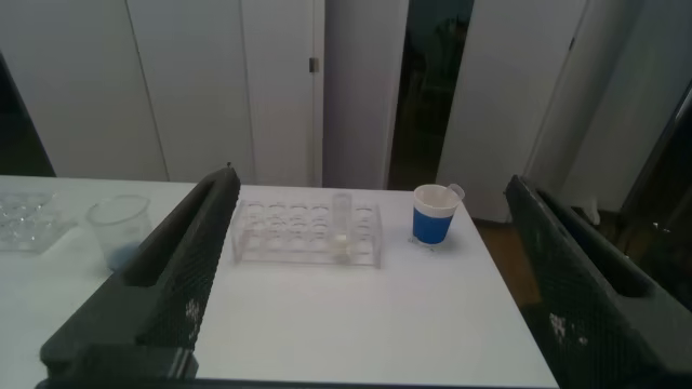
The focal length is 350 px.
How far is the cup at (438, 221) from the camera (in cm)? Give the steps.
Actual size ≈ 10.0 cm
Opposite edges: (438, 185), (438, 242)
Size in the image = 242 - 185 = 57 px
Distance from the camera = focal length * actual size / size in the image = 350 * 10.0 / 57 = 61.4 cm
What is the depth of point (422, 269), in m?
0.574
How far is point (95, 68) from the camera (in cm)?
127.0
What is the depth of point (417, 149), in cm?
270.0
